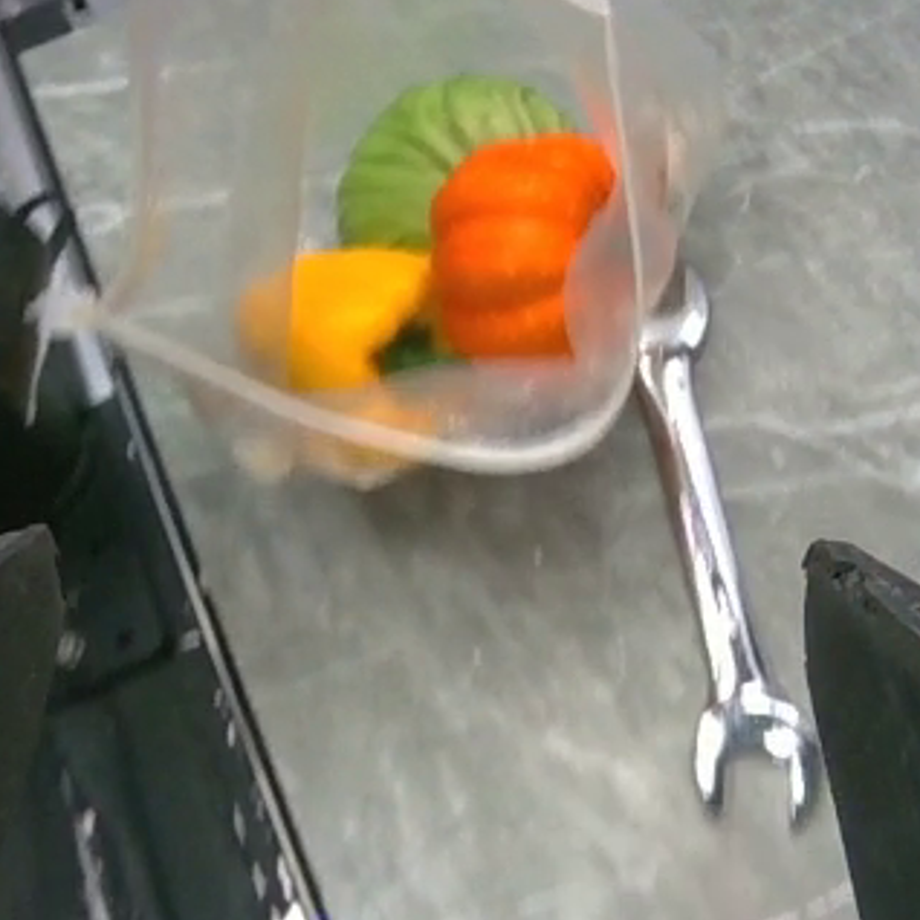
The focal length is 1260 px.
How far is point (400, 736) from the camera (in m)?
0.444
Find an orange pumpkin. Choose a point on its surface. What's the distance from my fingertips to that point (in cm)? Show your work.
Where the fingertips would meet: at (422, 563), depth ~ 14.9 cm
Orange pumpkin: at (522, 201), depth ~ 40.0 cm
Forward = object depth - fingertip depth = 40.0 - 14.9 = 25.1 cm
Right of the fingertips ~ 2.2 cm
Down from the fingertips ~ -8.4 cm
Total distance = sqrt(forward**2 + right**2 + down**2) = sqrt(25.1**2 + 2.2**2 + (-8.4)**2) = 26.6 cm
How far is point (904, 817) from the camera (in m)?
0.112
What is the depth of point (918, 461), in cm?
47.2
